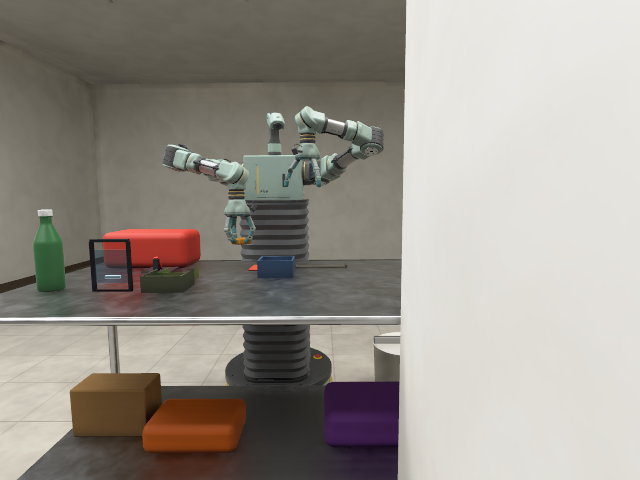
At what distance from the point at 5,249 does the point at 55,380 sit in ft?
11.038

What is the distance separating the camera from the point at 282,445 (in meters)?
1.159

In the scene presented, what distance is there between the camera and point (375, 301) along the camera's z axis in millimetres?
908

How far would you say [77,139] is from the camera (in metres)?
6.089

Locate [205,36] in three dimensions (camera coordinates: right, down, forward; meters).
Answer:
(-1.385, -2.462, 4.580)

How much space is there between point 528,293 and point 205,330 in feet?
10.445

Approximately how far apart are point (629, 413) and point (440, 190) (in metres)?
0.358

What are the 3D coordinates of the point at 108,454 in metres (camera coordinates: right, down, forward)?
(-0.627, 0.636, 1.123)

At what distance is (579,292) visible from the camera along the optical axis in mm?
241

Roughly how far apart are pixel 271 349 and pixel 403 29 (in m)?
4.170

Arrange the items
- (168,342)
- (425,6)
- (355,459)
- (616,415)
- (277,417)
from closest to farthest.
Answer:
(616,415) → (425,6) → (355,459) → (277,417) → (168,342)

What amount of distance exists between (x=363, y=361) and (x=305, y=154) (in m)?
1.674

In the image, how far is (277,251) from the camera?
1.698 m

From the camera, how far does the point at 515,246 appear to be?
12.59 inches

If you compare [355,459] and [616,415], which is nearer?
[616,415]

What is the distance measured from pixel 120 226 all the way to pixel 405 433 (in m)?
7.048

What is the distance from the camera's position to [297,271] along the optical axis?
1.281 m

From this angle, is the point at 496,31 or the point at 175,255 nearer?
the point at 496,31

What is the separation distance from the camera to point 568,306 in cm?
25.1

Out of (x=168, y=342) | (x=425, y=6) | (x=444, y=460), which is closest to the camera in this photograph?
(x=444, y=460)

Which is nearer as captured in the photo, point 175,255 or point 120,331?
point 175,255

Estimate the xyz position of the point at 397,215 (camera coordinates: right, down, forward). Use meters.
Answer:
(1.365, -0.431, 6.666)

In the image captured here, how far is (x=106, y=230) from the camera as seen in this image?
6722 millimetres
